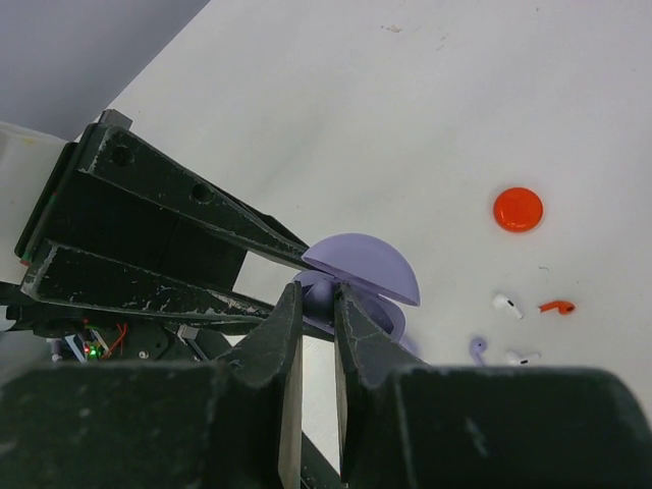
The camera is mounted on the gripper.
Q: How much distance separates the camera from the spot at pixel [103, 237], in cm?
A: Somewhere near 16.0cm.
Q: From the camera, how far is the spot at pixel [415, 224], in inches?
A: Roughly 18.0in from the viewpoint.
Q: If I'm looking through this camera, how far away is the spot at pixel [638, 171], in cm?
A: About 41.6cm from the camera.
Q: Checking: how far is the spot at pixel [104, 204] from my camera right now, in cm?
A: Maybe 15.8cm.
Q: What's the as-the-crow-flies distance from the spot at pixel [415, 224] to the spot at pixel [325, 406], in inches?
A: About 8.9in, straight-line.
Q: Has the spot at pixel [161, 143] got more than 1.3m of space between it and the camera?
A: no
